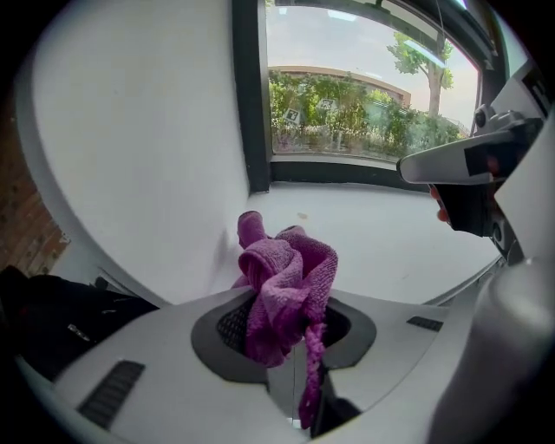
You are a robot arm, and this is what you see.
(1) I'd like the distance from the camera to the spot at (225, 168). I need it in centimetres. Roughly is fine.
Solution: 17 cm
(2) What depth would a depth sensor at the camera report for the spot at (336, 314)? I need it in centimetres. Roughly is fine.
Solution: 6 cm
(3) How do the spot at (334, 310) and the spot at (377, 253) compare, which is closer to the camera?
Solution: The spot at (334, 310)
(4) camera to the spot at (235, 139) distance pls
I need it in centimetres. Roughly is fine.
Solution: 19 cm
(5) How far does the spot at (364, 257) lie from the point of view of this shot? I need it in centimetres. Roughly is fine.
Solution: 17 cm
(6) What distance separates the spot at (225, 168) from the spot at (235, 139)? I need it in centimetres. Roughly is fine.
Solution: 7 cm
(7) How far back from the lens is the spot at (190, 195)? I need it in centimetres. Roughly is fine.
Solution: 10 cm
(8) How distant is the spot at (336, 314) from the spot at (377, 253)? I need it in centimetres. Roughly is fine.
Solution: 16 cm
